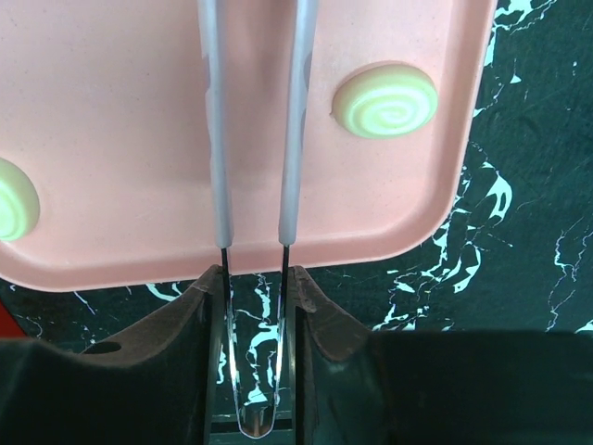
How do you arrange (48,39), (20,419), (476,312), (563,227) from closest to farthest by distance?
(20,419) → (48,39) → (563,227) → (476,312)

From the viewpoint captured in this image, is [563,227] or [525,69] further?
[563,227]

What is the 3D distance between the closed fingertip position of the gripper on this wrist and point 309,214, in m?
0.053

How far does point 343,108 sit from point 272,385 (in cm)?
21.1

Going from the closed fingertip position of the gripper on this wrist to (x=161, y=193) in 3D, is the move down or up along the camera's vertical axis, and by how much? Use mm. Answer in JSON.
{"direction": "up", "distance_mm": 32}

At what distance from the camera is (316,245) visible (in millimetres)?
201

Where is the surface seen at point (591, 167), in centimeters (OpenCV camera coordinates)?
(13.7, -2.6, 19.2)

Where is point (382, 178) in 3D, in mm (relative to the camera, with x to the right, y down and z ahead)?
(38, -20, 183)

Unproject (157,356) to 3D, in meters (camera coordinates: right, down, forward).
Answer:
(-0.023, 0.022, 0.066)

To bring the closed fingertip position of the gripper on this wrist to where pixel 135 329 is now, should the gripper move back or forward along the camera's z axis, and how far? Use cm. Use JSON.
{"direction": "back", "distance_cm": 6.3}

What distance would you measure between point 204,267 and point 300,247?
0.049m

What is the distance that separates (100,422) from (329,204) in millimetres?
149

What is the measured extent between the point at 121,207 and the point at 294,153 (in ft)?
0.277

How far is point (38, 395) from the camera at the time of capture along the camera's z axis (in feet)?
0.122

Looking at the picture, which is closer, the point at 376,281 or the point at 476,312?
the point at 376,281

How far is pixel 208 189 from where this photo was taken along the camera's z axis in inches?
7.01

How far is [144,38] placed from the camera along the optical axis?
13.8 cm

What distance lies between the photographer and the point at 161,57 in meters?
0.142

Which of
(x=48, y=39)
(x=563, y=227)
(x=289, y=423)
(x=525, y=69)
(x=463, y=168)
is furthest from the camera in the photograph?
(x=289, y=423)

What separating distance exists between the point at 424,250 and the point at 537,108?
8.4 cm

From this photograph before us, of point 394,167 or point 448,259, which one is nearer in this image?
point 394,167

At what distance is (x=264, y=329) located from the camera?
24.7 cm

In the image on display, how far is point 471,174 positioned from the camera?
0.189 m

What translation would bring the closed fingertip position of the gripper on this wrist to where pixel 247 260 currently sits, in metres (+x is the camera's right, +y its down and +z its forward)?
(-0.009, 0.000, 0.051)

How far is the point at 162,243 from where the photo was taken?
0.640 feet

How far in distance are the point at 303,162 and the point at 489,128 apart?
0.264 ft

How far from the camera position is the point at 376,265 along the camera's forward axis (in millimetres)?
220
